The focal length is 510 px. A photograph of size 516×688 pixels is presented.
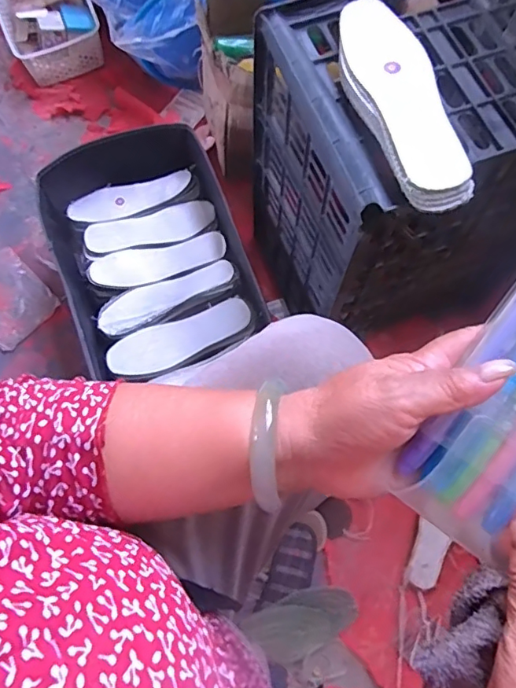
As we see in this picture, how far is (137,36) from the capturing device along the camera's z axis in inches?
35.22

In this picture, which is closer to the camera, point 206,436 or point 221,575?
point 206,436

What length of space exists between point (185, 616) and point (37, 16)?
1194 mm

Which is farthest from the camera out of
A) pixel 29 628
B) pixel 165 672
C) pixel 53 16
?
pixel 53 16

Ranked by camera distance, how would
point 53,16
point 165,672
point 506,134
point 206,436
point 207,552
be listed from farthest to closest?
point 53,16, point 506,134, point 207,552, point 206,436, point 165,672

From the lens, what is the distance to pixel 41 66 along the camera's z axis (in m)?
1.03

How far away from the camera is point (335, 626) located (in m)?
0.77

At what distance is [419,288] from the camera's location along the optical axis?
28.30 inches

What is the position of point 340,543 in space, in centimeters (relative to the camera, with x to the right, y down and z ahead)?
(12.4, 29.9, 79.9)

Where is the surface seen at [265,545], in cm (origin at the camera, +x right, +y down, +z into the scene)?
(0.5, 16.3, 42.9)

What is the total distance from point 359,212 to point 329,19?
239mm

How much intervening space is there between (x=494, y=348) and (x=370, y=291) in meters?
0.41

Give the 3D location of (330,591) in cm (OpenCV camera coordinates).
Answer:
(10.4, 35.5, 76.9)

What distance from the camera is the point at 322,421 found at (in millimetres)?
274

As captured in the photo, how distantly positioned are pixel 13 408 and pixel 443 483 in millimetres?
246

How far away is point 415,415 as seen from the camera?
25.9 cm

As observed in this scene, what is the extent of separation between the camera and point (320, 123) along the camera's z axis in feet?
1.54

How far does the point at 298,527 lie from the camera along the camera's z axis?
78.9cm

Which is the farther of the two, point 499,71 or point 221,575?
point 499,71

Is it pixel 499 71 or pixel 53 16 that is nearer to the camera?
pixel 499 71

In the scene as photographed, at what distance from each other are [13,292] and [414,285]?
27.70 inches

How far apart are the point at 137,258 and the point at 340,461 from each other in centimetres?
64.8

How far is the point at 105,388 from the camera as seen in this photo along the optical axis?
315mm
